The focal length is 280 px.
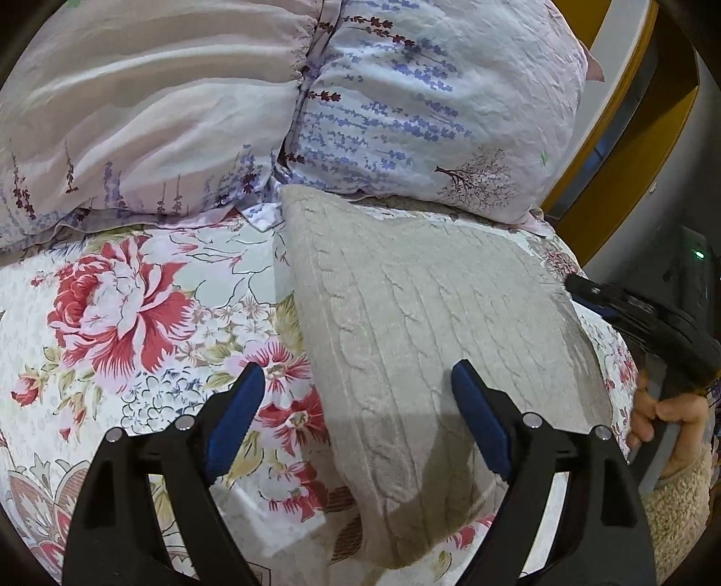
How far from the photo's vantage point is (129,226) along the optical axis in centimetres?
16.0

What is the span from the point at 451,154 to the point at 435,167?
2.3 cm

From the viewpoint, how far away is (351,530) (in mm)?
100

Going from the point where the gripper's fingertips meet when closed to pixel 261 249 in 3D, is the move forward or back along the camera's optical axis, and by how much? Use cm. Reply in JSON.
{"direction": "forward", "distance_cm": 5.8}

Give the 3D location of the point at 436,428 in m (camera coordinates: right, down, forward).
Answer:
(0.031, 0.054, 0.100)

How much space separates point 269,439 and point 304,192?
0.168 meters

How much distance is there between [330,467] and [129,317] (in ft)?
0.475

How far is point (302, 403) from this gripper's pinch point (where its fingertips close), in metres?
0.040

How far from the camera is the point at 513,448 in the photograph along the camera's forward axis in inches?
2.48

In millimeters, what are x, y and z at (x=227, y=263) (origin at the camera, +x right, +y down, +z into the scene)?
(-88, -21, 172)

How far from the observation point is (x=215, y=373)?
128 millimetres

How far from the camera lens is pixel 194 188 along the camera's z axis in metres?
0.166

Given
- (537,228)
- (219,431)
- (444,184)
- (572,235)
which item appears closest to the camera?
(219,431)

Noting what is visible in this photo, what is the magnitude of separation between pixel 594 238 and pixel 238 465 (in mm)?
1734

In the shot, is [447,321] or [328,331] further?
[447,321]

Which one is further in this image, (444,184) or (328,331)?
(444,184)

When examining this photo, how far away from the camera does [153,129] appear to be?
0.119m

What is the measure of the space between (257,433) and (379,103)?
262 mm

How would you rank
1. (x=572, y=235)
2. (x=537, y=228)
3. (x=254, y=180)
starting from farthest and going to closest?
1. (x=572, y=235)
2. (x=537, y=228)
3. (x=254, y=180)

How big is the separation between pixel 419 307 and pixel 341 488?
0.104m

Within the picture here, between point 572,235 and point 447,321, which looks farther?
point 572,235

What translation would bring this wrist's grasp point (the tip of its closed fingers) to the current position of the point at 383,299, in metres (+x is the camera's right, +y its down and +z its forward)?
(0.013, -0.033, 0.008)

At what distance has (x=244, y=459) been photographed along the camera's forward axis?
0.109 metres

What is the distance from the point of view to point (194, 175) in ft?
0.514

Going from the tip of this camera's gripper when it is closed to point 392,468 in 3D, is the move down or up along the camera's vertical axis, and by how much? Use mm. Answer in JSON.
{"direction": "down", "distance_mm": 30}

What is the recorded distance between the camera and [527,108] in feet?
0.715

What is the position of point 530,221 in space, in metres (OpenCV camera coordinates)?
(0.318, -0.138, 0.431)
